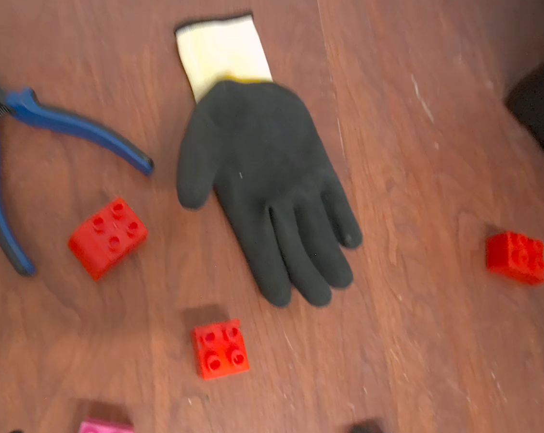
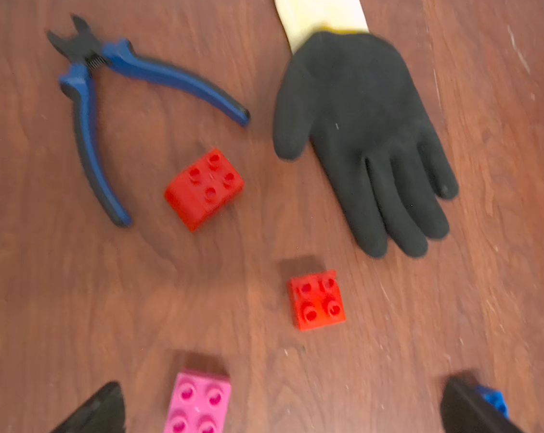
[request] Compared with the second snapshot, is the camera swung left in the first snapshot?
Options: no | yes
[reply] no
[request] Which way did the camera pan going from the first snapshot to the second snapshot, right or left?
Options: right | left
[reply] left
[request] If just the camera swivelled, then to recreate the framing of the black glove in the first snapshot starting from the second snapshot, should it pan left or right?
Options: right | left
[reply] right
